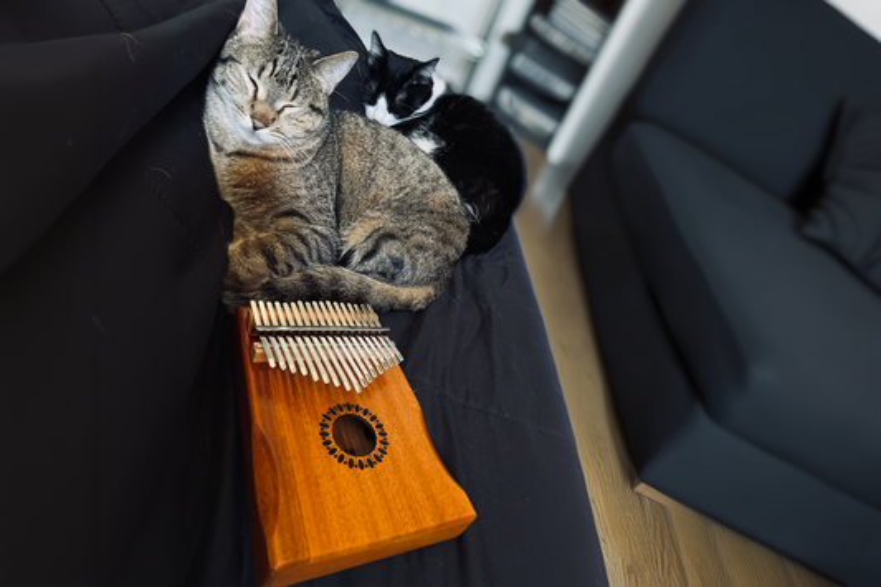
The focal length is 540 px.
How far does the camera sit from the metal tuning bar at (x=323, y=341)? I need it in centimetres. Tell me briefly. The metal tuning bar at (x=323, y=341) appears at a camera distance of 40.1 cm.
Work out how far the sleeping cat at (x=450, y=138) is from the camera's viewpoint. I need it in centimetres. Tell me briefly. The sleeping cat at (x=450, y=138) appears at a camera distance of 83.2 cm.
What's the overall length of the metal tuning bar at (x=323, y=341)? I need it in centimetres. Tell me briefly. In real life, the metal tuning bar at (x=323, y=341) is about 11.5 cm long.
